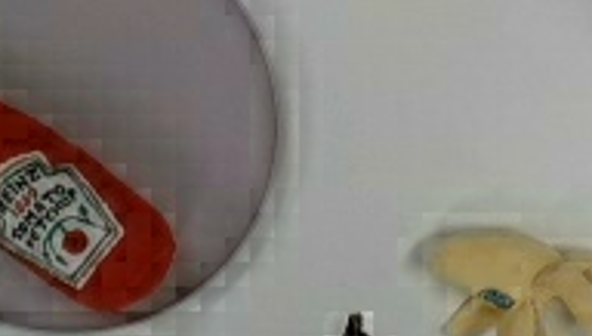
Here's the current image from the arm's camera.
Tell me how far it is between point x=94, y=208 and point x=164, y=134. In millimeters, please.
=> About 79 millimeters
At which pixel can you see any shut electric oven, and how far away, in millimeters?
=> Can't see any shut electric oven
